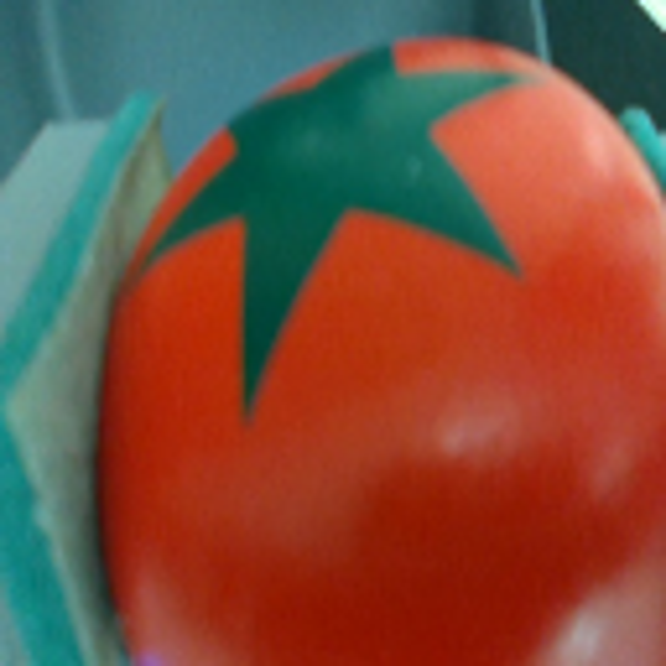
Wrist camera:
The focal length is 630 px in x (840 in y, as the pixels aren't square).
[request] How far away from the viewer does the point at <361, 580> sit, in mm?
[reply] About 44 millimeters
[request] How far is the point at <325, 559> from where the picture was taken, in mm?
[reply] About 44 millimeters
[request] Estimate the real-world distance between the point at <361, 580> and the point at <325, 559>. (in mm)
[reply] About 3 millimeters
